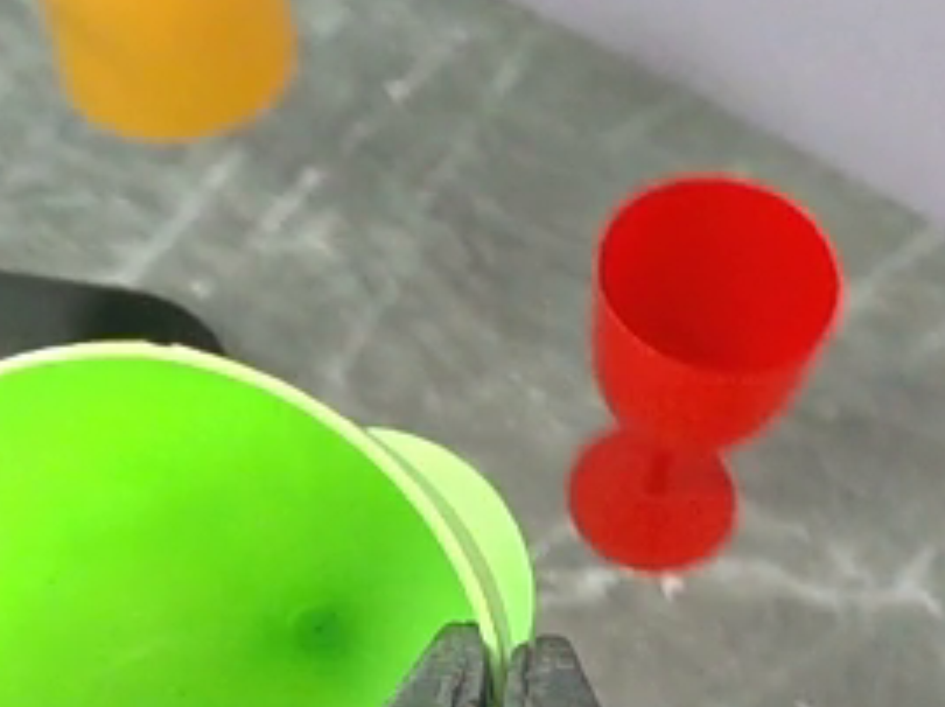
viewer distance to the red goblet at [719, 274] - 507 millimeters.
true width of the red goblet at [719, 274] - 68 millimeters.
